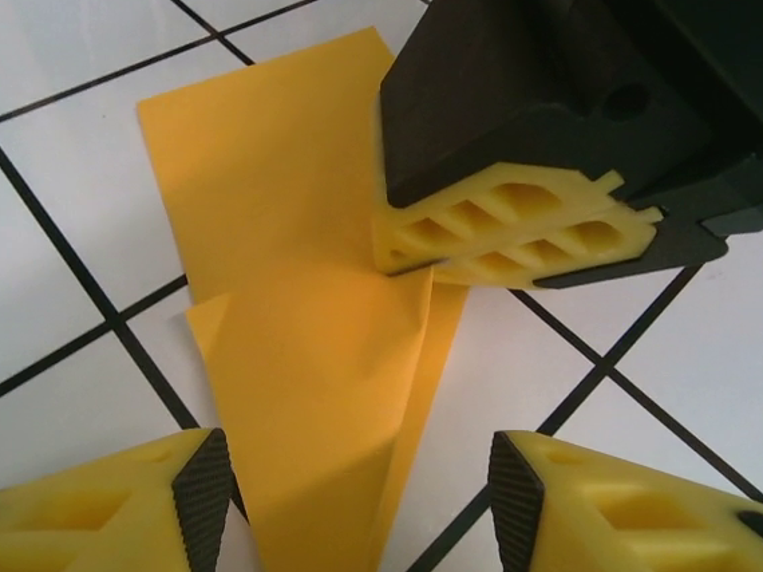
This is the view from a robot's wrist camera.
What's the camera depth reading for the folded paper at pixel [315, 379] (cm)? 14.0
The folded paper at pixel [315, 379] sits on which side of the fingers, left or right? left
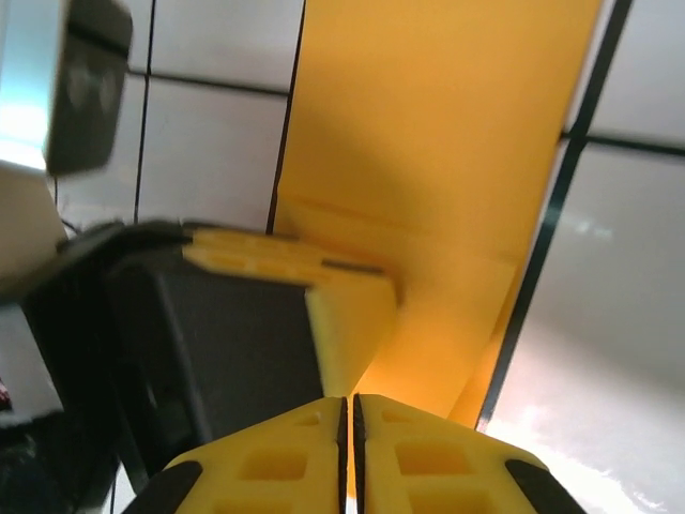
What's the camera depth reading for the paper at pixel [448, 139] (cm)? 12.6
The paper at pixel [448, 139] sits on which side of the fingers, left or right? right
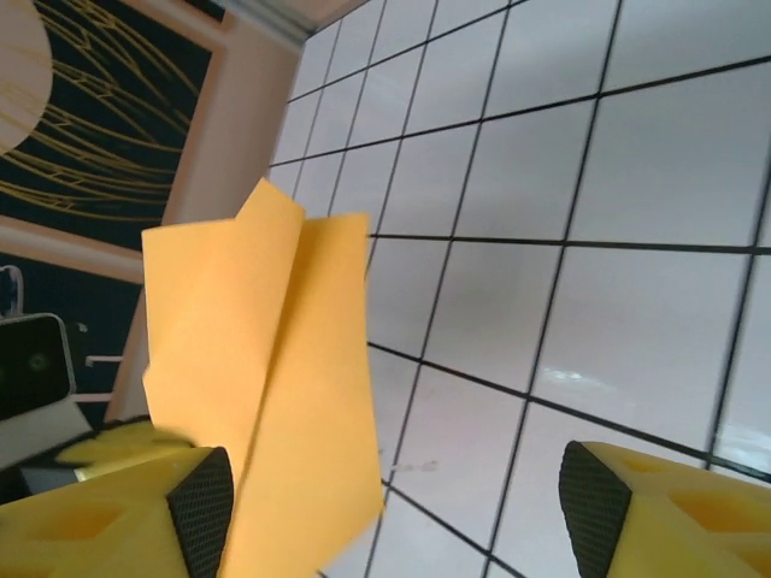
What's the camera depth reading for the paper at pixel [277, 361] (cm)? 15.5
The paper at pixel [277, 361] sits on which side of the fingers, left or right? left
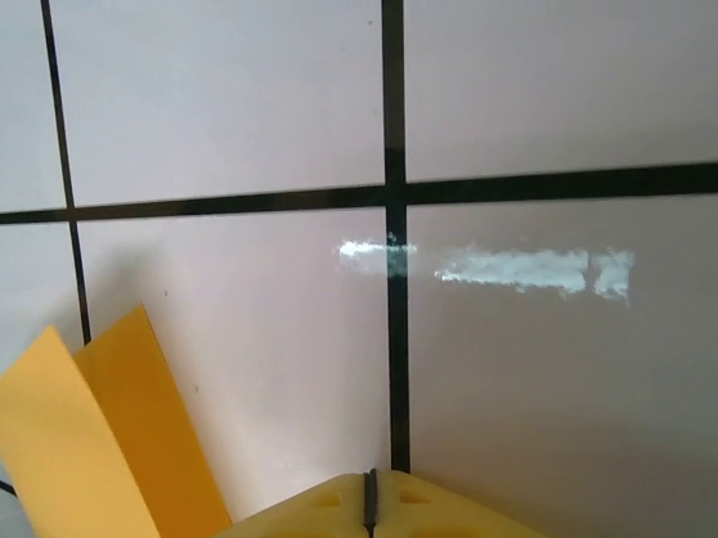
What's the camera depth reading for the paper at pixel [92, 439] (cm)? 11.9
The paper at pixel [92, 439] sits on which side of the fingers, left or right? left
